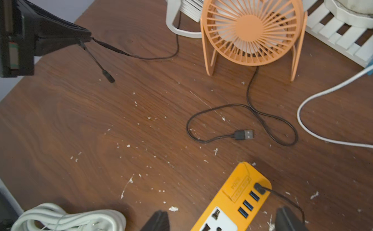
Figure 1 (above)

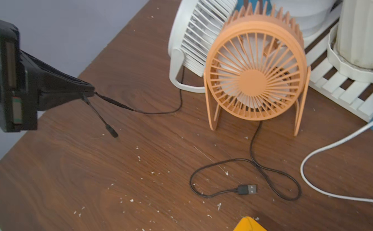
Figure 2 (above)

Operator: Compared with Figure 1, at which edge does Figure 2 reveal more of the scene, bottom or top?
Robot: top
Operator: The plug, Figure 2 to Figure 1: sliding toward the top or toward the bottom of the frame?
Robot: toward the top
